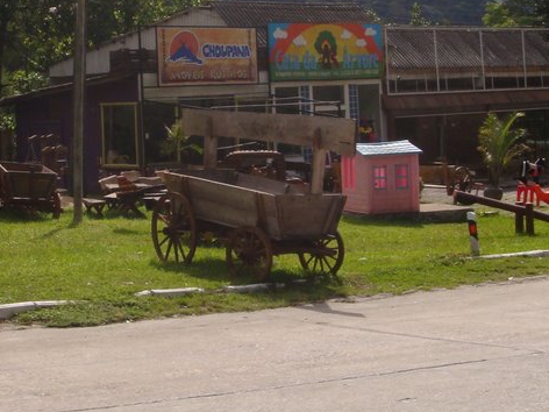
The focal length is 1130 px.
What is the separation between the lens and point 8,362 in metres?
9.89

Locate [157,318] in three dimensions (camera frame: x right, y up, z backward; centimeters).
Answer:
(-131, -125, -1266)

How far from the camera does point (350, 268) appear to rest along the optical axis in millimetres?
16550

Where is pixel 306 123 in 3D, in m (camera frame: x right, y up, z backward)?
(0.43, 1.11, -15.39)

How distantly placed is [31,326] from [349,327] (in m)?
3.36

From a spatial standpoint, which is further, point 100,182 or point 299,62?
point 299,62

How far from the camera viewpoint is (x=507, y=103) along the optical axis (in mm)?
40303

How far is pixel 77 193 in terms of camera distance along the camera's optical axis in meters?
22.0

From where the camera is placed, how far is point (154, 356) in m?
10.3

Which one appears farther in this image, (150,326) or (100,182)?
(100,182)

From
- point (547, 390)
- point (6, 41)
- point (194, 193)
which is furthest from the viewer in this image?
point (6, 41)

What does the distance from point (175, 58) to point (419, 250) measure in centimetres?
1551

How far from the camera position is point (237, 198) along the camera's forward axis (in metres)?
15.4

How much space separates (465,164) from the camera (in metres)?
40.0

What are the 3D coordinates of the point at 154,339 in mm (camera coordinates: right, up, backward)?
(-1199, -1324, -11290)

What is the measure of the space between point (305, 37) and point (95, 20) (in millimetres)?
13461

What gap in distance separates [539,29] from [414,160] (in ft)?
66.5

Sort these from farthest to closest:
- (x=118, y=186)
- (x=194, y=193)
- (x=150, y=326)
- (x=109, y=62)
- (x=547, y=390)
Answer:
(x=109, y=62) → (x=118, y=186) → (x=194, y=193) → (x=150, y=326) → (x=547, y=390)

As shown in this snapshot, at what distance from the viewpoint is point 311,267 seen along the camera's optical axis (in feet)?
53.8

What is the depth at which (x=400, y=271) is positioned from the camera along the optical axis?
1624 centimetres

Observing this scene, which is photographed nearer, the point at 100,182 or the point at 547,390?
the point at 547,390

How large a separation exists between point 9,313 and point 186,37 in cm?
2128

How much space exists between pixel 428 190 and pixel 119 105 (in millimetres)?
9270
